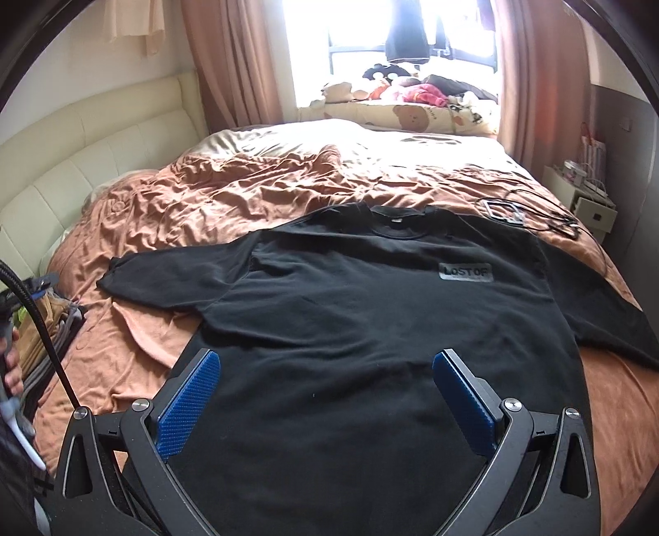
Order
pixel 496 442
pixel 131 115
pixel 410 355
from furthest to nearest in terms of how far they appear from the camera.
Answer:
1. pixel 131 115
2. pixel 410 355
3. pixel 496 442

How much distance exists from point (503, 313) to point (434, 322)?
0.12 m

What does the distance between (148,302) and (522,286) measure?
0.70 metres

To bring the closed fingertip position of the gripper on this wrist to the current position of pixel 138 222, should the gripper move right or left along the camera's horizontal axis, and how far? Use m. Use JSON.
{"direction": "left", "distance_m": 0.549}

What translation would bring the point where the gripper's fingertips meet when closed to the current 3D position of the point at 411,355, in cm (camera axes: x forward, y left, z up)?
(19.0, -11.4, -6.7)

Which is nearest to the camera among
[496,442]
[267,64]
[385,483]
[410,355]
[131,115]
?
[496,442]

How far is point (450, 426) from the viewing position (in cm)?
23.2

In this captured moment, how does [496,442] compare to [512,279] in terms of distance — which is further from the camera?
[512,279]

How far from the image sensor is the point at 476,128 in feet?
3.63

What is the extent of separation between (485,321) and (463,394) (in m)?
0.31

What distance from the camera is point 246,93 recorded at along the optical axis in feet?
3.88

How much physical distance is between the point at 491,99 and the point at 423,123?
64.4 cm

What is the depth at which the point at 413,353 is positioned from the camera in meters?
0.32

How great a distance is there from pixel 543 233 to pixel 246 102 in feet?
5.08

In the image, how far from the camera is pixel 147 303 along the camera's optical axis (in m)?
0.42

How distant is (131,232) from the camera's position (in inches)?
23.17

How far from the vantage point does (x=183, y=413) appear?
0.259 feet

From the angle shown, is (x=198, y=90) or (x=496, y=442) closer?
(x=496, y=442)

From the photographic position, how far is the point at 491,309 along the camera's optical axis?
1.161ft

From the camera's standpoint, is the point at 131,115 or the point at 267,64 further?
the point at 267,64

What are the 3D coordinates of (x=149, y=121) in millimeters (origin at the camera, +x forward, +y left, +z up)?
(893, 851, 756)

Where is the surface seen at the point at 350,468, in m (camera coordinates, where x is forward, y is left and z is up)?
(0.219, -0.028, -0.201)

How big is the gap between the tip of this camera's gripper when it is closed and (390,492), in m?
0.20

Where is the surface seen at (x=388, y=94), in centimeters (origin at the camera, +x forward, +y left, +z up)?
(122.4, -38.0, 106.5)

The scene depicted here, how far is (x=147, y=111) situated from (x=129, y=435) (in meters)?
1.43

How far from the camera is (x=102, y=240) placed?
545 mm

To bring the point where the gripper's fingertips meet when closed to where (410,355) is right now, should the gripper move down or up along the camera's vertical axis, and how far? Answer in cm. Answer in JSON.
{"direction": "down", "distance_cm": 6.7}
